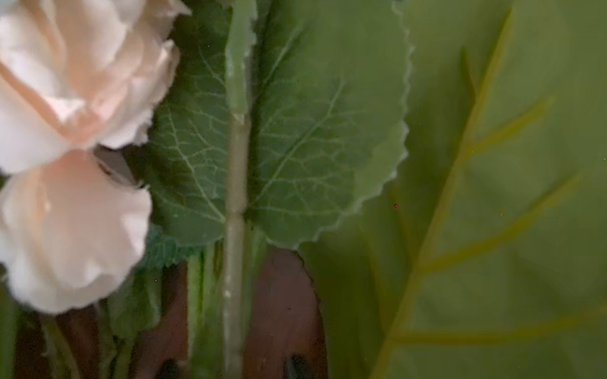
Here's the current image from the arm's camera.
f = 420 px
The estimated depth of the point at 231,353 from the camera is 0.099 m.
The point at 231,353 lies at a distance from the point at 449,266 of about 0.051 m.
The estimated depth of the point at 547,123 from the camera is 0.094 m.
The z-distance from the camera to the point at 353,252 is 0.107 m.
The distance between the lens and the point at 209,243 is 0.098 m.
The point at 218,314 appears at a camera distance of 0.100 m.
